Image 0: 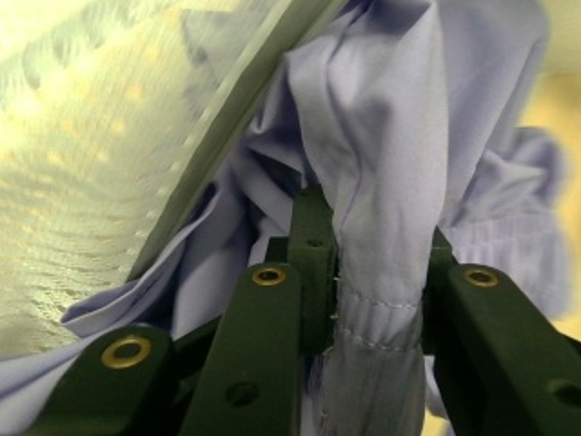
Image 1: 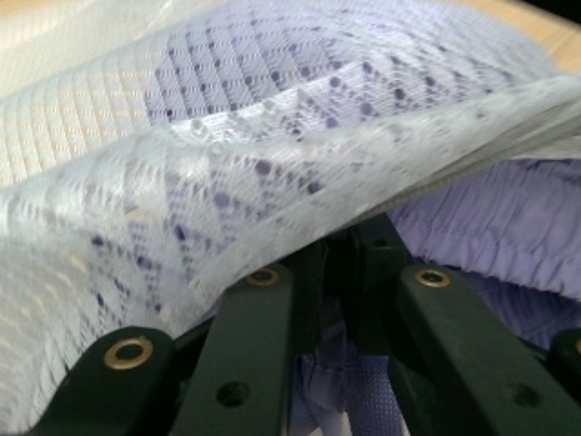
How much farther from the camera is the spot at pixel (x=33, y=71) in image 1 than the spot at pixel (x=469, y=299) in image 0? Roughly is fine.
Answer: 207 mm
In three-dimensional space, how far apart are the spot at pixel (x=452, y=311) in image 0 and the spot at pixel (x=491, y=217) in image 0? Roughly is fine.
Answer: About 84 mm
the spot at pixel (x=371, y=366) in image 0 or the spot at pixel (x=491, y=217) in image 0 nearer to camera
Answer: The spot at pixel (x=371, y=366) in image 0
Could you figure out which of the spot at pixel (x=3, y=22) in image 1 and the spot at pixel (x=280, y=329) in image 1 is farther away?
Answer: The spot at pixel (x=3, y=22) in image 1
